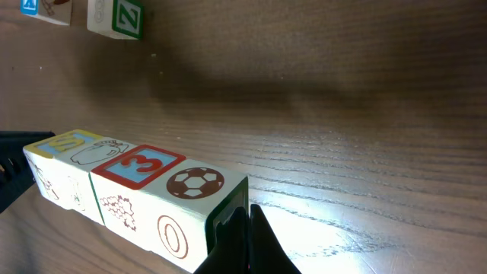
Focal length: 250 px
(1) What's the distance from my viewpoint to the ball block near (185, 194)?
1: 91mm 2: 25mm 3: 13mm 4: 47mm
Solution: 1
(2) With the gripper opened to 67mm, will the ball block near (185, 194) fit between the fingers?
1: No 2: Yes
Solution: 2
